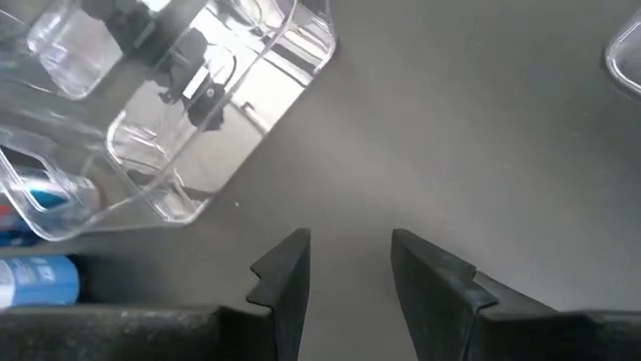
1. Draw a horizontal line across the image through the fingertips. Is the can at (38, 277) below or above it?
below
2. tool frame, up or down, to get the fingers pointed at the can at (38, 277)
down
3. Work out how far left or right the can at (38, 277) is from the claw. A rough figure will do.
10 inches left
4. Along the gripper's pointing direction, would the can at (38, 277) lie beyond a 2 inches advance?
yes
